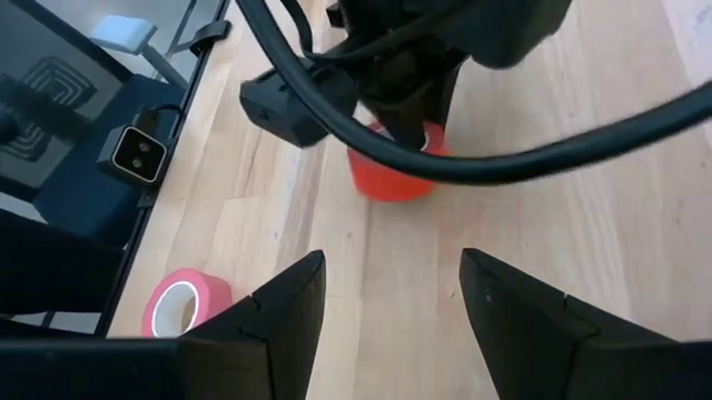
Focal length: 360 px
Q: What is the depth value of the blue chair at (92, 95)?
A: The estimated depth of the blue chair at (92, 95) from the camera is 1.118 meters.
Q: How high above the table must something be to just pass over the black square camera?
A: The top of the black square camera is 0.053 meters above the table.
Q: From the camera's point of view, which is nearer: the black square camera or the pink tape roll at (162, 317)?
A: Weighing the black square camera against the pink tape roll at (162, 317) for camera distance, the nearer is the pink tape roll.
